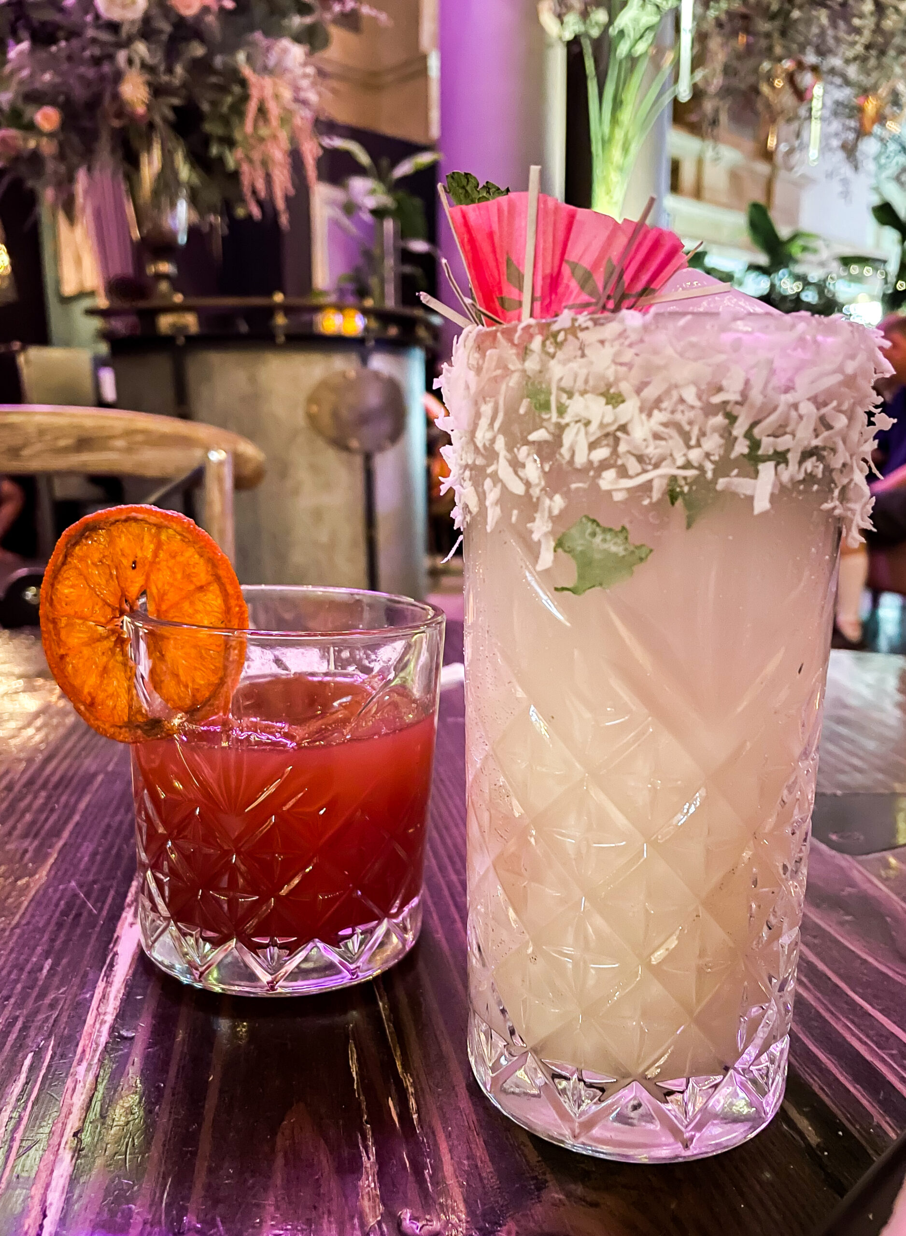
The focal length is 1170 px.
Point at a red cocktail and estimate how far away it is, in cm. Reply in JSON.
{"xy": [292, 820], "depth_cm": 26.4}
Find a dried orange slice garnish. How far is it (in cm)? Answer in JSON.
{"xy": [115, 591], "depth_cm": 27.4}
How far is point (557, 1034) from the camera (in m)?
0.216
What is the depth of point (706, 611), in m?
0.202
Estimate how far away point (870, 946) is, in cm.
27.9
